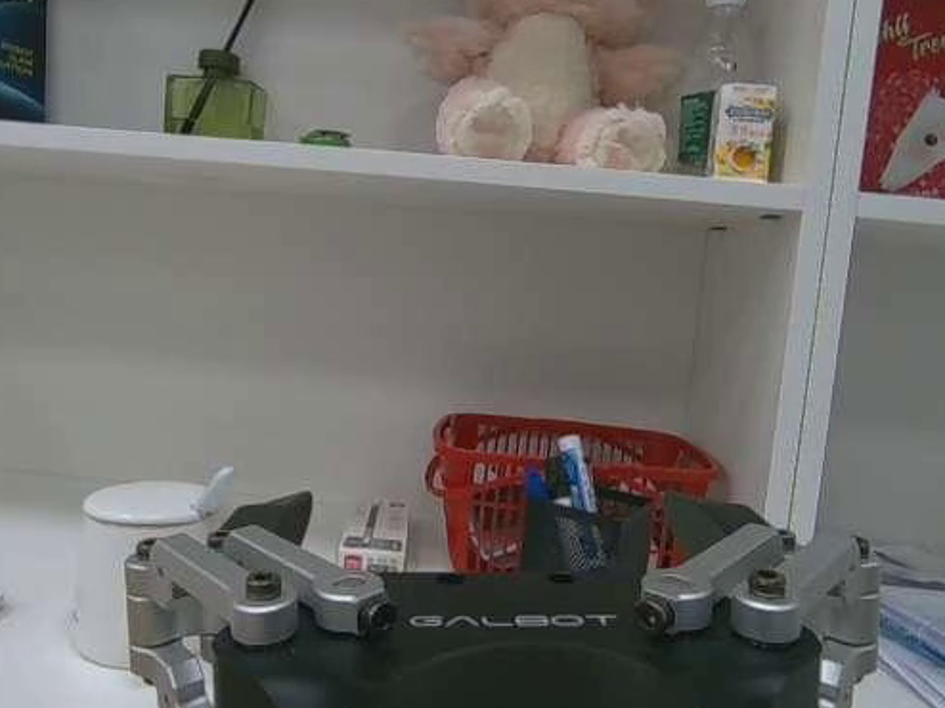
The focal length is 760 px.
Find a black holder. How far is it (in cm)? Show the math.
Pixel: (572, 542)
Endpoints: (524, 528), (649, 535)
Size in pixels = √((649 − 524)² + (535 − 528)²) = 125 px
Physical size ≈ 8.6 cm
Depth = focal length × physical size ÷ size in pixels = 760 × 8.6 ÷ 125 = 52.3 cm
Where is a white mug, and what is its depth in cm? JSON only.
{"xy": [127, 513], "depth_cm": 45.3}
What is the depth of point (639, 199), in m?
0.56
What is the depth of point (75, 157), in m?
0.59
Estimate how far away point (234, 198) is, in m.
0.78
